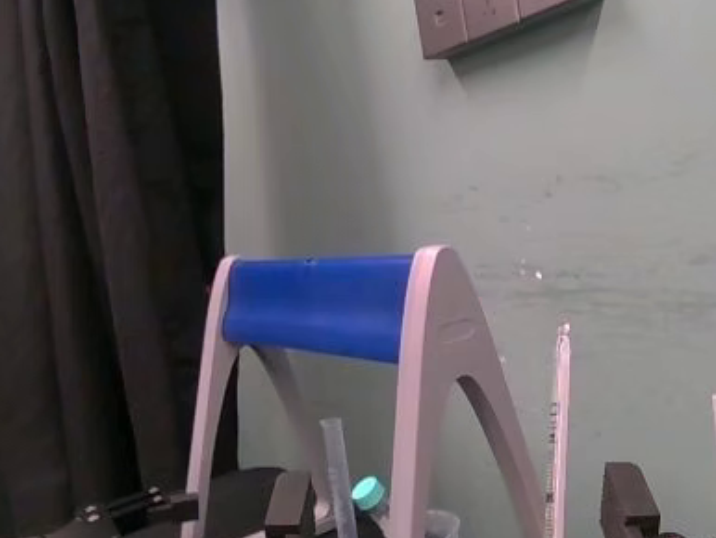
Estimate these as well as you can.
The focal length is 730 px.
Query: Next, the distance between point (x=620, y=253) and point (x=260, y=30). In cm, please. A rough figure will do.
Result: approx. 85 centimeters
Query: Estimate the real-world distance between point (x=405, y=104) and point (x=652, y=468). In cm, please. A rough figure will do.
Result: approx. 58 centimeters
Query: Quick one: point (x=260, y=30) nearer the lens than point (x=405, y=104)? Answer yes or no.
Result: no
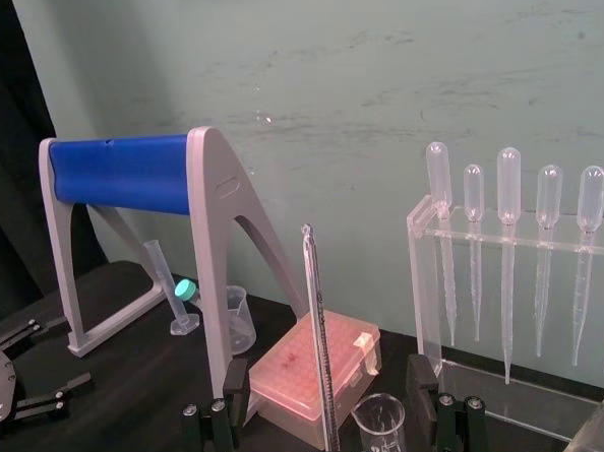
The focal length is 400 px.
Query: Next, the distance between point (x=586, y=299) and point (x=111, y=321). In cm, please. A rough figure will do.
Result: approx. 57 centimeters
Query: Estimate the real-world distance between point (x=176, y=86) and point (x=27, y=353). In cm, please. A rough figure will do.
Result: approx. 59 centimeters
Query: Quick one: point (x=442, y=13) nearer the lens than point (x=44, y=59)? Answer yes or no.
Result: yes
